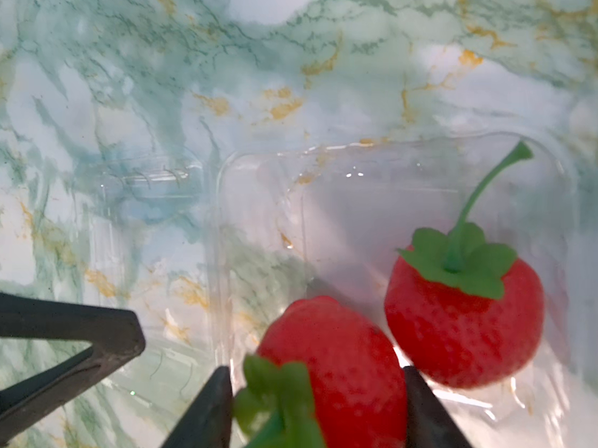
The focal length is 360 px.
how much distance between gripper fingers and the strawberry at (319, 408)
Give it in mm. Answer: 15 millimeters
